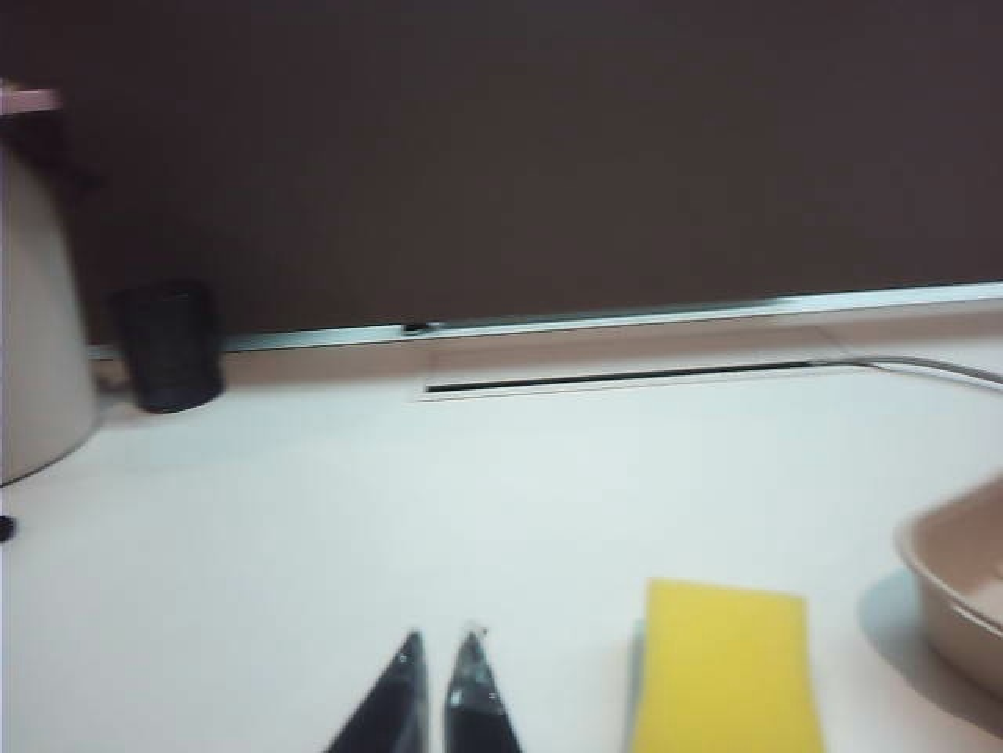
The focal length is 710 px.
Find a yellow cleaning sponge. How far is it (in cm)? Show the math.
Location: (726, 689)
Endpoints: (644, 666), (806, 666)
Span in the image = 806 - 644 = 162 px
Real span: about 6.2 cm
Depth = focal length * real span / span in the image = 710 * 6.2 / 162 = 27.2 cm
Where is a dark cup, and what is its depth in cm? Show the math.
Location: (165, 320)
Endpoints: (156, 284), (187, 408)
Span in the image = sqrt((187 - 156)^2 + (408 - 284)^2) = 128 px
Real span: about 10.8 cm
Depth = focal length * real span / span in the image = 710 * 10.8 / 128 = 59.9 cm
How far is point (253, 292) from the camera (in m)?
0.71
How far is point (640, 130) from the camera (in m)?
0.64
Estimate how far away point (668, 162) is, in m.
0.66
